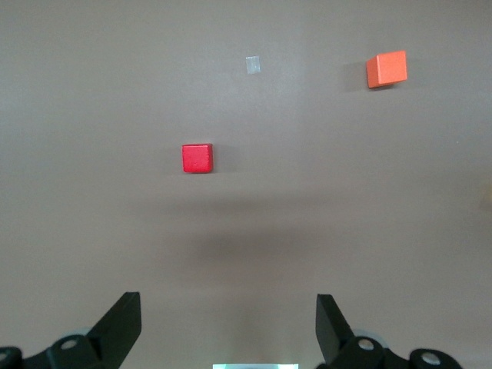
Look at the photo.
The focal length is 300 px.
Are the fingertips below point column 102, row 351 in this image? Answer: No.
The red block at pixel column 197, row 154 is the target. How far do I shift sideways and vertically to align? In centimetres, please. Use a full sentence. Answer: Pointing the fingers straight at the red block at pixel column 197, row 154 calls for a shift of 8.2 cm to the left and 9.0 cm up.
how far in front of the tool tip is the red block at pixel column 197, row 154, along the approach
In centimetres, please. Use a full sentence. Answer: For the fingertips to be even with the red block at pixel column 197, row 154, the arm must advance 38.0 cm.
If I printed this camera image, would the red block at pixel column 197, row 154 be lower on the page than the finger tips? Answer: No.
